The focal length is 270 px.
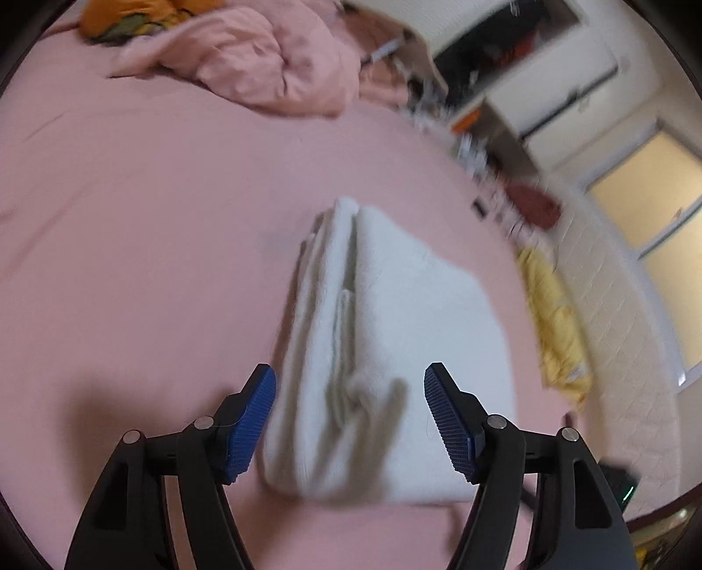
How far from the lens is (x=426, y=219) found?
484 mm

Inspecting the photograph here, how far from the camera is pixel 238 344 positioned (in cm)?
16.8

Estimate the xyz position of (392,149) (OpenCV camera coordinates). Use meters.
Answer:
(0.104, -0.365, 0.586)

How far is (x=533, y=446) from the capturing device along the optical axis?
6.2cm

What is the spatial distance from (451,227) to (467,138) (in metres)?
1.12

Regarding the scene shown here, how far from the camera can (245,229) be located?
21.4cm

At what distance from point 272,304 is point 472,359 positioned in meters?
0.17

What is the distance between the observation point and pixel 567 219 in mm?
1051

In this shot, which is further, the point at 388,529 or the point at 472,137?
the point at 472,137

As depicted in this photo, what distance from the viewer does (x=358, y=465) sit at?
0.12 meters

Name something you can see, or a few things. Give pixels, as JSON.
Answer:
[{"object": "lit window", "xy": [650, 211]}]

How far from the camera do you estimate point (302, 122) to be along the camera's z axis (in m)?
0.38

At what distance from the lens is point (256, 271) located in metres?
0.20

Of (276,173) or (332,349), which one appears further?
(276,173)

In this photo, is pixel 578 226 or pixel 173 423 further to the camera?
pixel 578 226

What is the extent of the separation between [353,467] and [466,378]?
0.12 meters

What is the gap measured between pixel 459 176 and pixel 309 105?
0.82m

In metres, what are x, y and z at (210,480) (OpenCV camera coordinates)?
(-0.034, 0.045, 0.049)
